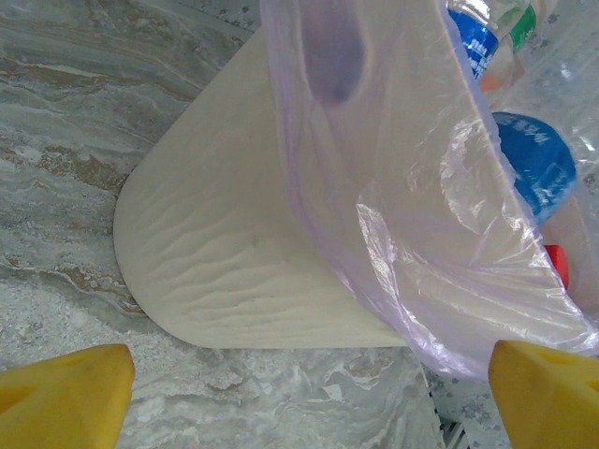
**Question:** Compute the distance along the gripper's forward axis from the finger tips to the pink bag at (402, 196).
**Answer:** 3.8 cm

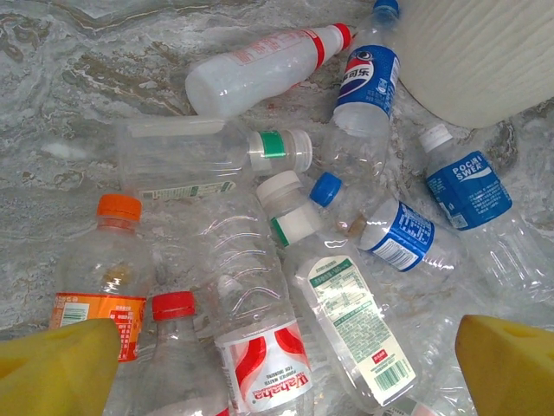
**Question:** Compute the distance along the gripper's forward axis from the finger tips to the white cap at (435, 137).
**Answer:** 29.7 cm

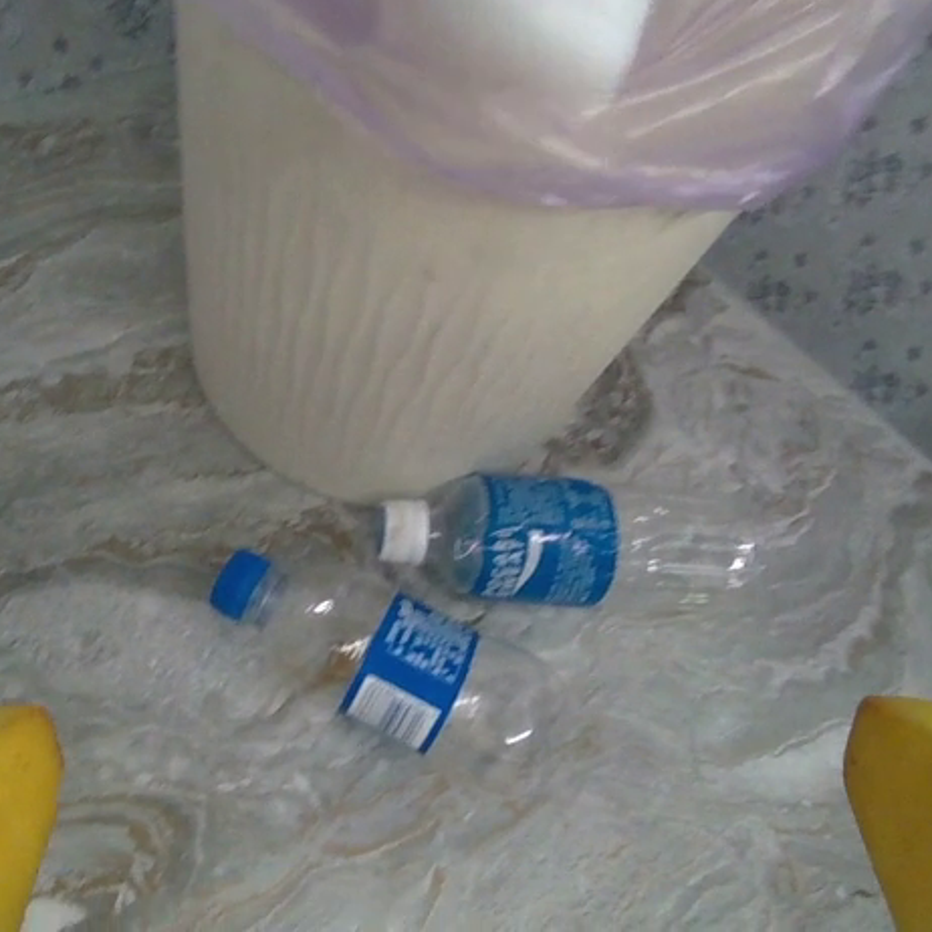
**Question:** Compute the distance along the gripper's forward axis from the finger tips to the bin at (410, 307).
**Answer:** 19.8 cm

